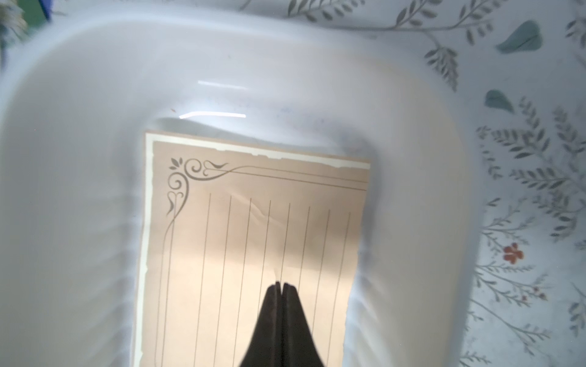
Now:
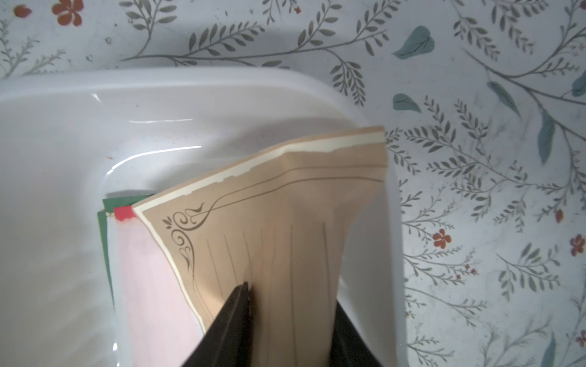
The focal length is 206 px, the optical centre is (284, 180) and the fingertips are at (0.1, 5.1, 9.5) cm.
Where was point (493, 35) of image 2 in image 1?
out of view
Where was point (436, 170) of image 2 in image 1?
[520, 179]
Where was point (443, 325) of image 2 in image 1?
[498, 346]
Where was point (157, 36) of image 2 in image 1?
out of view
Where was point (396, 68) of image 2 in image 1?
[496, 62]
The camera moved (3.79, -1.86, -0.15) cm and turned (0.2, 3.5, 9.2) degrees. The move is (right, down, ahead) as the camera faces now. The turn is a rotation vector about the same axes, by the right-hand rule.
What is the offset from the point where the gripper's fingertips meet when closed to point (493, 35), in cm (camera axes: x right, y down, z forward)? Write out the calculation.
Same point in image 1: out of view, so can't triangulate
Estimated depth ≈ 15.2 cm
Right of the camera ≈ 15.6 cm
Down from the camera ≈ -10.0 cm
Offset = (right, down, depth) − fingertips = (15.6, -10.0, 15.2) − (0.1, 5.1, 9.5) = (15.5, -15.1, 5.7) cm
Between the fingers? no
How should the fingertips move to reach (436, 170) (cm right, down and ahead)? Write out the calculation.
Same point in image 1: (520, 179)
Lens distortion: small
Corrected for the turn = (520, 179) rotated by (-0.2, -3.5, -9.2) degrees = (490, 145)
Shift in x = 490 − 436 = 54 px
Pixels from centre = 490 − 284 = 206 px
Depth = (focal length × move right − pixels from centre × move ahead) ÷ shift = (206 × 3.79 − 206 × (-0.15)) ÷ 54 = (780.74 − (-30.9)) ÷ 54 = 811.64 ÷ 54 = 15.0 cm
Right of the camera = (x − centre x) × depth ÷ focal length = (436 − 284) × 15.0 ÷ 206 = 11.1 cm
Down from the camera = (y − centre y) × depth ÷ focal length = (170 − 180) × 15.0 ÷ 206 = -0.7 cm
Offset = (right, down, depth) − fingertips = (11.1, -0.7, 15.0) − (0.1, 5.1, 9.5) = (11.0, -5.8, 5.5) cm
Between the fingers? no
